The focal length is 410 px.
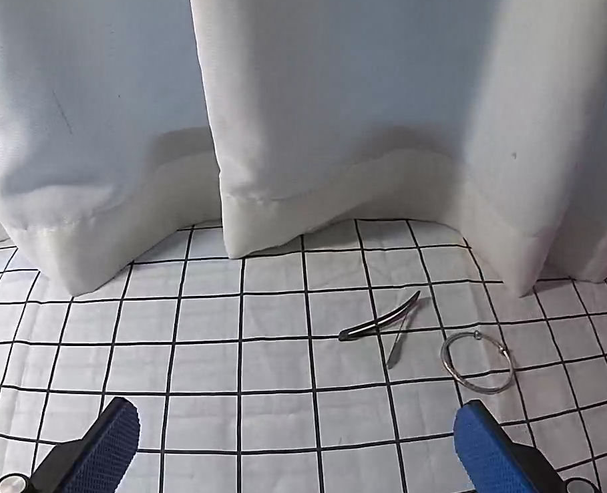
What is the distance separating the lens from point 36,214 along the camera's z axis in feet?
0.802

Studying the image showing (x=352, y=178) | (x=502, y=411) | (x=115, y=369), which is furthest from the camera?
(x=352, y=178)

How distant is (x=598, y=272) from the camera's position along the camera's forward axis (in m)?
0.283

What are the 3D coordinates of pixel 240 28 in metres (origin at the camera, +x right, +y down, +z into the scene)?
(-0.029, -0.105, 0.176)

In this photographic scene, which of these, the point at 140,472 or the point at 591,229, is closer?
the point at 140,472

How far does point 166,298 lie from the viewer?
0.287m

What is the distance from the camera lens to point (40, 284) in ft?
0.964

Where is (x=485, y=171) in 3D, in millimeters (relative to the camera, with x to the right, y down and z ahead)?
(124, -53, 258)

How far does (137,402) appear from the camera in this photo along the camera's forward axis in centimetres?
22.9

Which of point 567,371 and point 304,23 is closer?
point 304,23

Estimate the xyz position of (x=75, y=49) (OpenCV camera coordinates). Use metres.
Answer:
(-0.127, -0.116, 0.188)

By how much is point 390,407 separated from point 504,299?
129 mm

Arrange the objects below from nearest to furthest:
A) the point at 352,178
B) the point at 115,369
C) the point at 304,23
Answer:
1. the point at 304,23
2. the point at 115,369
3. the point at 352,178

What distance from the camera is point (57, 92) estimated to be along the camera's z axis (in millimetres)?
195

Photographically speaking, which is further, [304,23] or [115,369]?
[115,369]

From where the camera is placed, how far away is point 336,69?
0.230 m

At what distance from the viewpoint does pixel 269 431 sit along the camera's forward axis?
220 millimetres

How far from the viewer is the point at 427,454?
0.681ft

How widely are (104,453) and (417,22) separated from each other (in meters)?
0.277

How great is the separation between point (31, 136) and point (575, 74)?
303 mm

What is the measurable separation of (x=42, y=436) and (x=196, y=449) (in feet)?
0.358

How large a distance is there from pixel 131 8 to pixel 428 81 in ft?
0.657

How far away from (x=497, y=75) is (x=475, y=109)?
35mm
